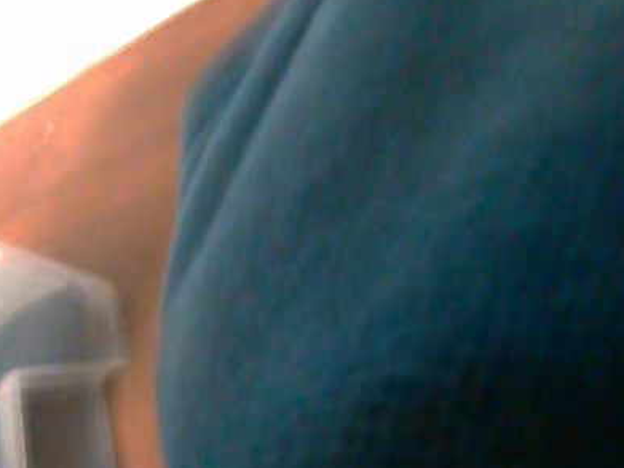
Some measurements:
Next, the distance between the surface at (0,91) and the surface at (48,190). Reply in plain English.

The surface at (0,91) and the surface at (48,190) are 11.1 centimeters apart.

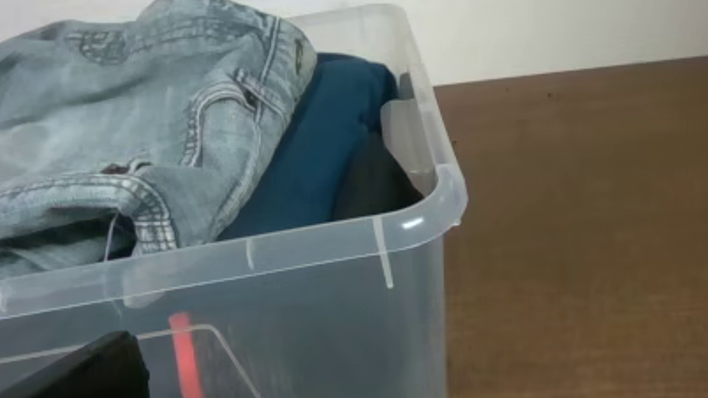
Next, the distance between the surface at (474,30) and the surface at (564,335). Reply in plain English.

The surface at (474,30) and the surface at (564,335) are 37.7 centimeters apart.

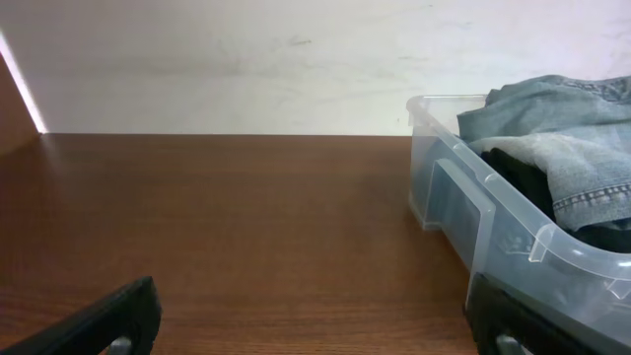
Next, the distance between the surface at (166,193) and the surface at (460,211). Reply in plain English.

The surface at (166,193) and the surface at (460,211) are 38.2 centimeters apart.

